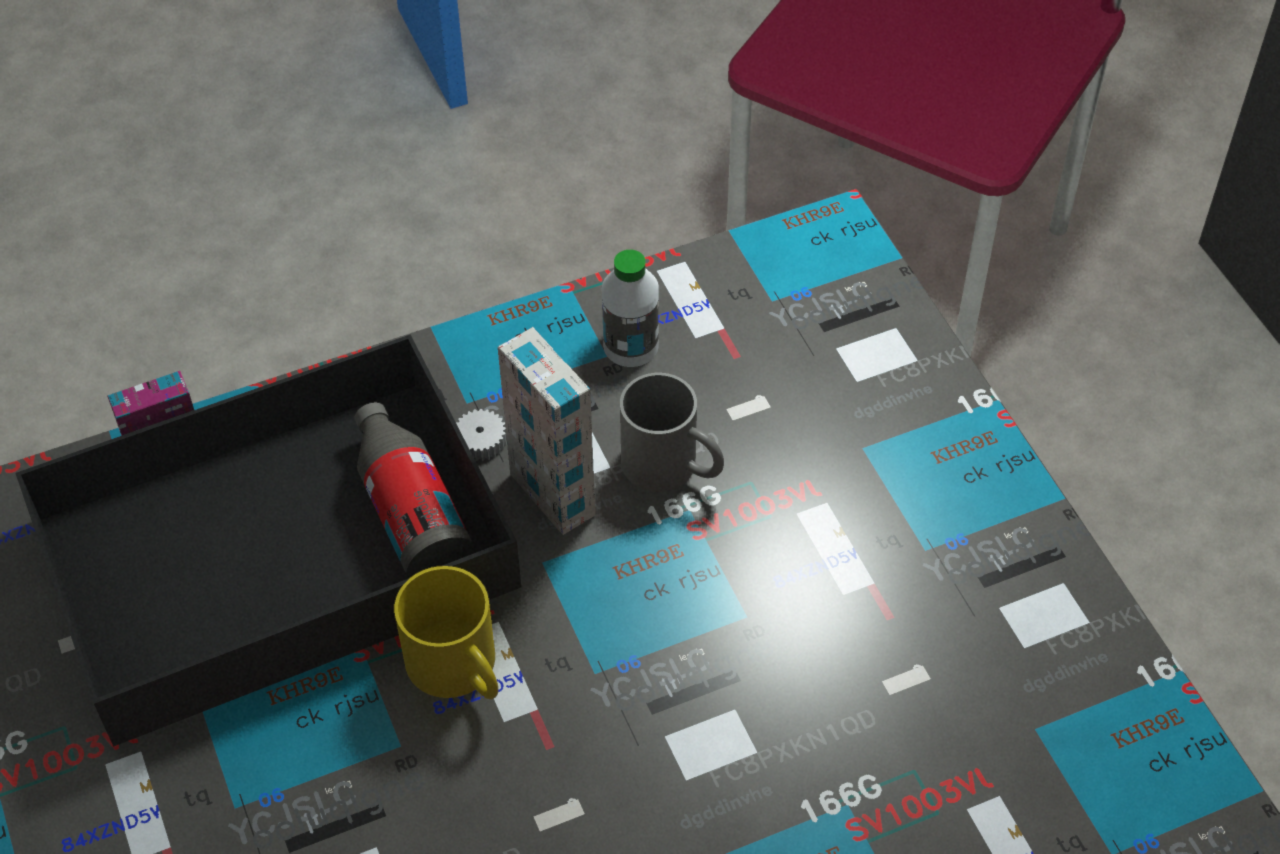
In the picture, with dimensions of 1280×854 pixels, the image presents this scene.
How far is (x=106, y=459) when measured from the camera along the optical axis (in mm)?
1834

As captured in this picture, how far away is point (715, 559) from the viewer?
72.00 inches

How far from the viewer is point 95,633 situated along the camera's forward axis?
5.847 ft

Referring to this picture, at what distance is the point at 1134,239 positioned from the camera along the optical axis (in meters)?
3.175

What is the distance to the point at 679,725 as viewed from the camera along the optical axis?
67.96 inches

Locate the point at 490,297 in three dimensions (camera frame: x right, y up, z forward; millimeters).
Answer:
(-232, 201, 3111)

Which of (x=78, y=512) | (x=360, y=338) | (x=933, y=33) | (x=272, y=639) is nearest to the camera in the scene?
(x=272, y=639)

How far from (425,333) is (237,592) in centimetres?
34.0

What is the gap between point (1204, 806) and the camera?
5.502 ft

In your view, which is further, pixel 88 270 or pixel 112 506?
pixel 88 270

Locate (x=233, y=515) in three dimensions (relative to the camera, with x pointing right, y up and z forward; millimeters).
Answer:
(-377, -82, 1858)

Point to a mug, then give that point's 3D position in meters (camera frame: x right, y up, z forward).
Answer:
[667, 449], at (0.025, -0.020, 1.823)

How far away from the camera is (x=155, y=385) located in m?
1.845

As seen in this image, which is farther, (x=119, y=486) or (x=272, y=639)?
(x=119, y=486)

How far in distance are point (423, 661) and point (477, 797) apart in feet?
0.404

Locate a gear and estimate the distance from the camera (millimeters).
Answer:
(483, 433), 1896 millimeters

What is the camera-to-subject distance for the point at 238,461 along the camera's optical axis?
189.5 cm

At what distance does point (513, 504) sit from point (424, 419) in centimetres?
13.2

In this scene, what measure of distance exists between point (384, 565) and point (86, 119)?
5.900 feet
